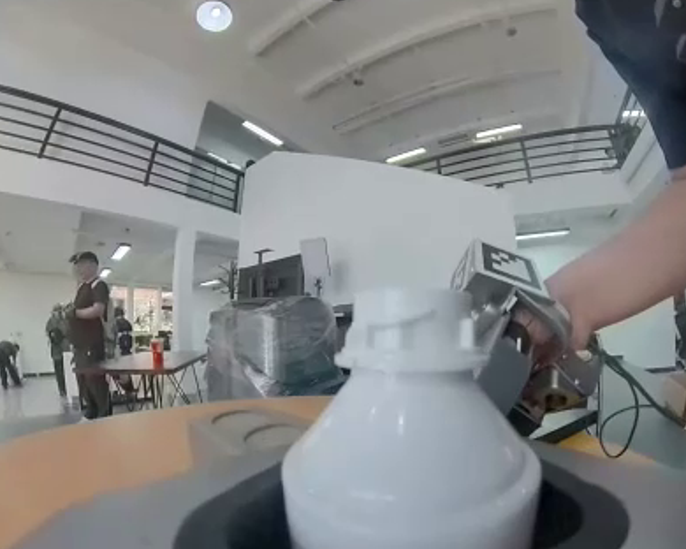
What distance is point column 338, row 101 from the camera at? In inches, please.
304.1 in

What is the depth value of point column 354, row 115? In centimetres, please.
809.7 cm

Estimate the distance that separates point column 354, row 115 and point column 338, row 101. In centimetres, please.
68.2 cm

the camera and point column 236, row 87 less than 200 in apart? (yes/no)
no

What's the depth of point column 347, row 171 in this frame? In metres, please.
4.160 m

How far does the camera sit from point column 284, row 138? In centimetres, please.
732.8 cm

